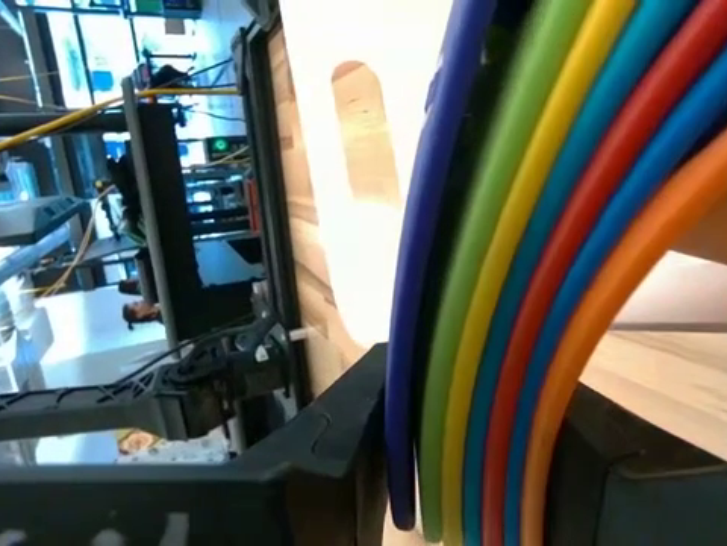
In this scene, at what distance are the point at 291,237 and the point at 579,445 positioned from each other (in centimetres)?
51.5

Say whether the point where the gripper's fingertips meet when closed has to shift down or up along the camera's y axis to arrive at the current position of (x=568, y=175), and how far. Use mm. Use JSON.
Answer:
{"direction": "up", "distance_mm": 32}

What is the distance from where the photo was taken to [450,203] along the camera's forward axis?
0.072m

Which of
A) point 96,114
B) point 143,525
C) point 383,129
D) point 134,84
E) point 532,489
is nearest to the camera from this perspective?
point 143,525

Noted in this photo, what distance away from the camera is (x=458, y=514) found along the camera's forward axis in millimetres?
91

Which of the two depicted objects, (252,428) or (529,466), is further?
(252,428)

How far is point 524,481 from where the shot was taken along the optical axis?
0.084m

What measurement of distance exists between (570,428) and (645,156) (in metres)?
0.038

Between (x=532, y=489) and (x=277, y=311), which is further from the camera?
(x=277, y=311)

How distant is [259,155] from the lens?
1.811ft

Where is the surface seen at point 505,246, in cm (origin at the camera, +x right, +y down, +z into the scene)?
(2.1, -0.4, 6.9)

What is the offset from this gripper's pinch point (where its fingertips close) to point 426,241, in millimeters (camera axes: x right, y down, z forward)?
(-9, -23, -34)

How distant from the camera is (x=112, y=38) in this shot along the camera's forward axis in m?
3.505

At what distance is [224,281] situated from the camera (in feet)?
2.894

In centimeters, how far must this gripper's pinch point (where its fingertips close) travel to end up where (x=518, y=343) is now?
3.6

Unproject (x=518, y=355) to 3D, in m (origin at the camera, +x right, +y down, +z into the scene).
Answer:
(0.024, 0.013, 0.074)

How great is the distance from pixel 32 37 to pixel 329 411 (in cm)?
428.0

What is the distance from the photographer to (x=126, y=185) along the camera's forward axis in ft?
3.789

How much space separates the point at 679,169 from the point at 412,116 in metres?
0.221

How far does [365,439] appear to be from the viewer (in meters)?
0.066

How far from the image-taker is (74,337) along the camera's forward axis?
167.77 inches

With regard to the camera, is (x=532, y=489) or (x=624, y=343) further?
(x=624, y=343)

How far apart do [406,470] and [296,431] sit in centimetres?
3.2

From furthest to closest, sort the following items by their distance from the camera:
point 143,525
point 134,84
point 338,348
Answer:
1. point 134,84
2. point 338,348
3. point 143,525

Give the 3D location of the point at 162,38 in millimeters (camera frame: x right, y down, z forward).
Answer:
(-1408, -1654, 3543)

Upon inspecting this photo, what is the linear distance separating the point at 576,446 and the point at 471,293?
2.6 cm

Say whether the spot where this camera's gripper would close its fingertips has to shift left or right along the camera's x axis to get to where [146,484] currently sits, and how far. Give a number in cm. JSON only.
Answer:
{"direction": "left", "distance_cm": 3.4}
